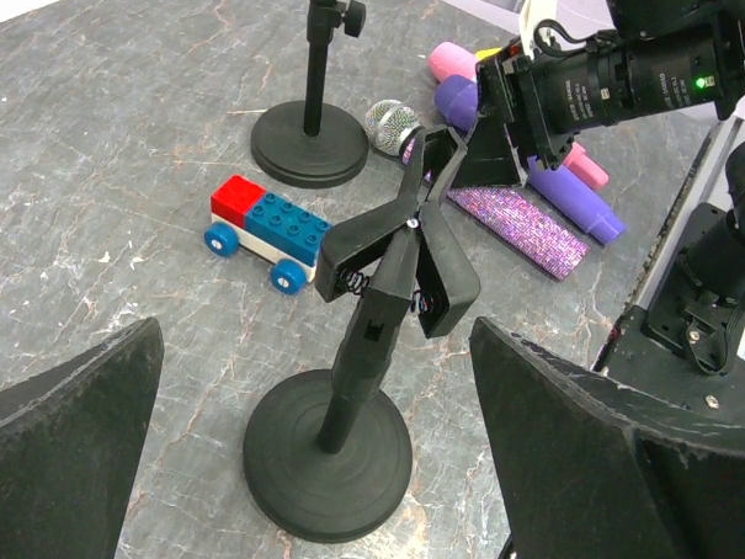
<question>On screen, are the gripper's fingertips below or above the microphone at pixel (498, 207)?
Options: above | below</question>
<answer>below</answer>
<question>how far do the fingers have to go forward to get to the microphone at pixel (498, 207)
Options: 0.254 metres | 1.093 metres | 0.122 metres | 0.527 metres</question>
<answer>0.254 metres</answer>
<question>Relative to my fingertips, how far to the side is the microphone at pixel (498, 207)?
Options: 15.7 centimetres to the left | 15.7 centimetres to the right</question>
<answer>15.7 centimetres to the right</answer>
